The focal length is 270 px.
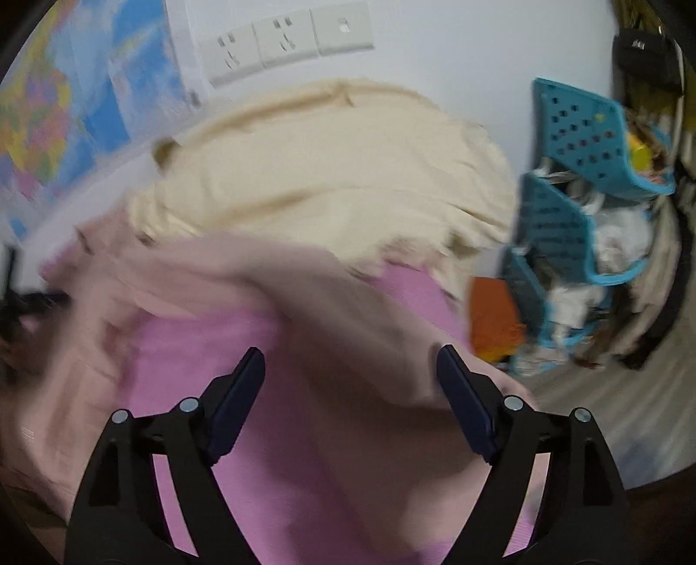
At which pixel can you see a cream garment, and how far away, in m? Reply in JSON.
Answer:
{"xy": [326, 174], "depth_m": 0.259}

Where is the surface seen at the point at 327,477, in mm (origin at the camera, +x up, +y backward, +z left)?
(-111, -127, 15)

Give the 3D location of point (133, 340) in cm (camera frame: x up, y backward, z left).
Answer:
(-5.5, -20.2, 22.4)

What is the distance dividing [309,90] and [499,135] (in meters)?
0.468

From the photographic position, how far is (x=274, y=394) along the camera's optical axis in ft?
0.548

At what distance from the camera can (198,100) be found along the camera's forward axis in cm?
32.7

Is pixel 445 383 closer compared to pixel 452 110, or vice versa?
pixel 445 383

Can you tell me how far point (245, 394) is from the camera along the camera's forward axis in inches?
3.45

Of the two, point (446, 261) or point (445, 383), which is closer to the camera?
point (445, 383)

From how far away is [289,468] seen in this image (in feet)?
0.436

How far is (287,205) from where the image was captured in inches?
10.04

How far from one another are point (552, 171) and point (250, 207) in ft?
2.113

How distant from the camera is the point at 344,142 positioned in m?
0.261

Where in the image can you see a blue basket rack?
(579, 183)

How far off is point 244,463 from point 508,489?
15.7 cm

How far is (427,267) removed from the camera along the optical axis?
23.6 cm

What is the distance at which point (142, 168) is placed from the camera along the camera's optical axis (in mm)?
367

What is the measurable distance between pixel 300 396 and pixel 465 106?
1.885ft

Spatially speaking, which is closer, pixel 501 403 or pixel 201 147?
pixel 501 403
